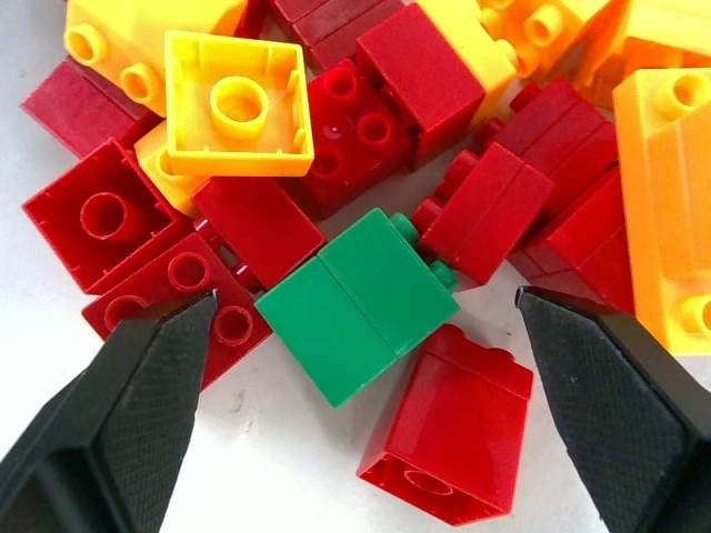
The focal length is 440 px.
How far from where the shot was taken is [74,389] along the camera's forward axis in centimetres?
6.3

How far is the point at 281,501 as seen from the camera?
0.122m

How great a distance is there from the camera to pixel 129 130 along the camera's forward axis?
0.110 m

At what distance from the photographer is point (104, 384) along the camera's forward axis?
0.209 feet

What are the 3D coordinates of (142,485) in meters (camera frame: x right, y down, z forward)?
(-0.032, 0.034, 0.066)

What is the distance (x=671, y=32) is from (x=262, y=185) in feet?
0.336

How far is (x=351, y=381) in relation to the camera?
0.098m

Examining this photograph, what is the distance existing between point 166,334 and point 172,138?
0.039 m

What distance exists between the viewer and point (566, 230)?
0.328 feet

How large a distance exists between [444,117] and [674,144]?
4.6cm

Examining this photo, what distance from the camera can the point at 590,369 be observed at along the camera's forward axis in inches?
2.95

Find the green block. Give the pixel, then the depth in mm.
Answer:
(357, 302), 101 mm

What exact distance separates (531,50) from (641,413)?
9.2cm

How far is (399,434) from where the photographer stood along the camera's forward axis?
0.101 metres

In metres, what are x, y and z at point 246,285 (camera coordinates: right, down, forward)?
(-0.025, 0.005, 0.108)
